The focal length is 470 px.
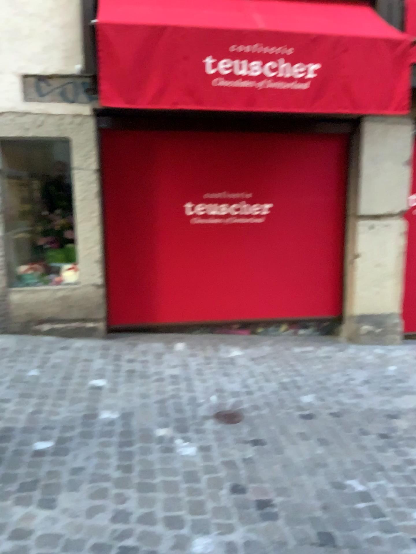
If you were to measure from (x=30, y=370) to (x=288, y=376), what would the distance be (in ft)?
6.46

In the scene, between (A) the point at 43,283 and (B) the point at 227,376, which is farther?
(A) the point at 43,283

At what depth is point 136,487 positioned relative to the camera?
7.10 ft

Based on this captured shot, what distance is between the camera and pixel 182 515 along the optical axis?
201 centimetres

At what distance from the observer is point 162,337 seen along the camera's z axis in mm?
4395

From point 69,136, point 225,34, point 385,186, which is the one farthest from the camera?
point 385,186

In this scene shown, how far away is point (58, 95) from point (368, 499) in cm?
362

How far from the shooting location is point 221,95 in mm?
3348

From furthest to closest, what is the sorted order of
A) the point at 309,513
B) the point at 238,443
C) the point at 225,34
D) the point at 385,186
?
the point at 385,186 > the point at 225,34 > the point at 238,443 > the point at 309,513

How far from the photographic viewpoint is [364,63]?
3498 mm

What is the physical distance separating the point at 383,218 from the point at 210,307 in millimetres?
1887

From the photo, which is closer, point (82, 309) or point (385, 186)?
point (82, 309)

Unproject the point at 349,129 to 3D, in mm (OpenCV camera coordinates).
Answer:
(1365, -1361, 4480)

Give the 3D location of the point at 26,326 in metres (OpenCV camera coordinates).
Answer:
(-1.58, 0.49, 4.05)

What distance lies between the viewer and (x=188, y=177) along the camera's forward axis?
4355 millimetres

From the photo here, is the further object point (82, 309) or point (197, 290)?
point (197, 290)

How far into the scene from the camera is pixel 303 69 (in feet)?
11.2

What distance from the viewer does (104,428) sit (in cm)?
266

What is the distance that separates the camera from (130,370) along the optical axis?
356 cm

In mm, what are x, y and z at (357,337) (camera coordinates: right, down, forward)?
(1513, 672, 4680)

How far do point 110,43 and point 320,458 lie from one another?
2.94 metres

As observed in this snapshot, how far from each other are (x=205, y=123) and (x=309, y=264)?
1.72 meters

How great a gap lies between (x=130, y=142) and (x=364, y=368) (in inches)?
113
